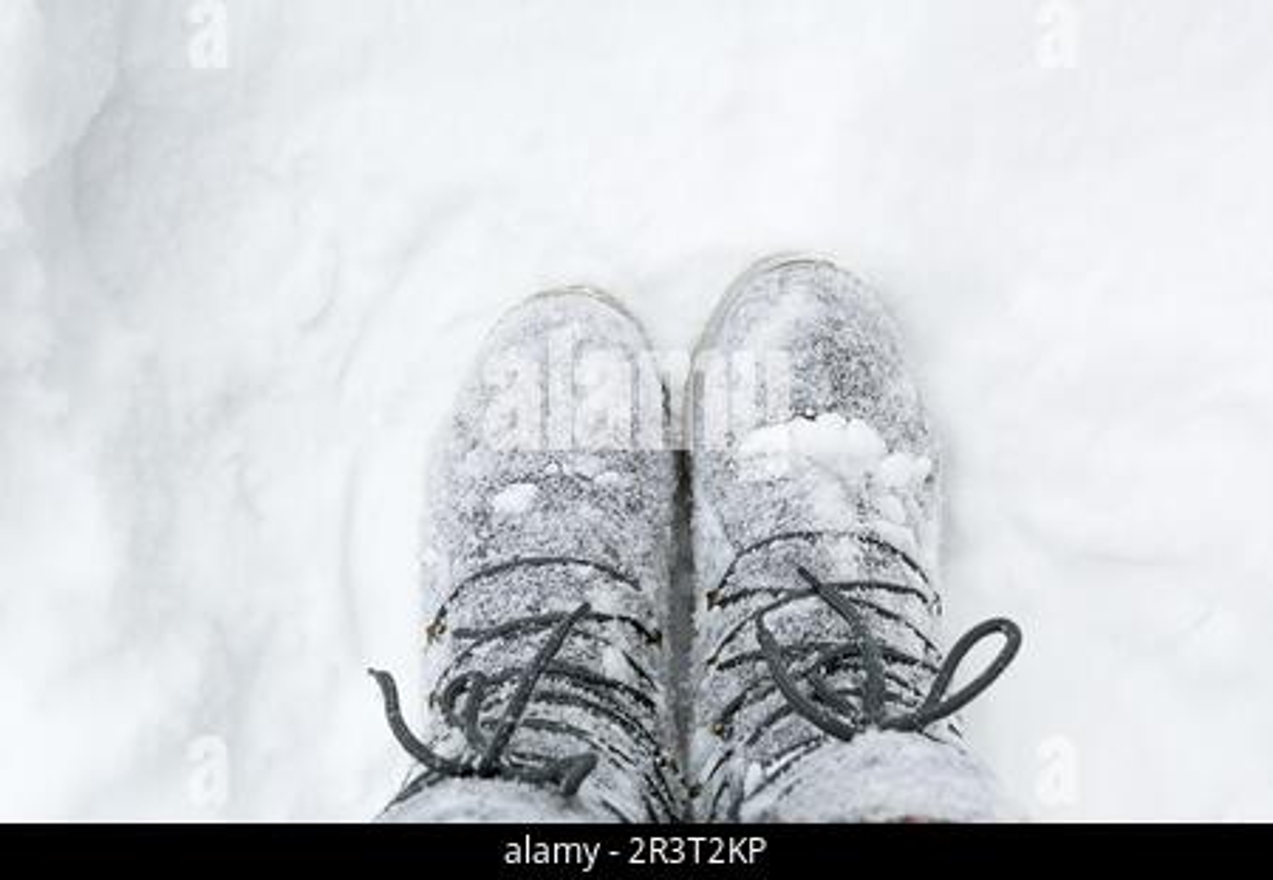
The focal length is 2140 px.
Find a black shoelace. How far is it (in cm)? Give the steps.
Location: (841, 657)
Edges: (714, 666), (1019, 638)
Apparent size = sqrt((1019 - 714)**2 + (666 - 638)**2) = 306 px
True size ~ 11.4 cm
Distance from the camera = focal length * true size / apparent size = 2140 * 11.4 / 306 = 79.7 cm
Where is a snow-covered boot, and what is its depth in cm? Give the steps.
Location: (818, 570)
Edges: (785, 258), (852, 819)
Apparent size = sqrt((852 - 785)**2 + (819 - 258)**2) = 565 px
True size ~ 23.7 cm
Distance from the camera = focal length * true size / apparent size = 2140 * 23.7 / 565 = 89.8 cm
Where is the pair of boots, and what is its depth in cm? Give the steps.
Location: (765, 575)
Edges: (386, 813), (929, 434)
Apparent size = sqrt((929 - 386)**2 + (813 - 434)**2) = 662 px
True size ~ 28.0 cm
Distance from the camera = focal length * true size / apparent size = 2140 * 28.0 / 662 = 90.5 cm
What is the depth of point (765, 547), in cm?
90.7
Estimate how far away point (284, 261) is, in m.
0.931
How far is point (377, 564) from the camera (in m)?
0.954
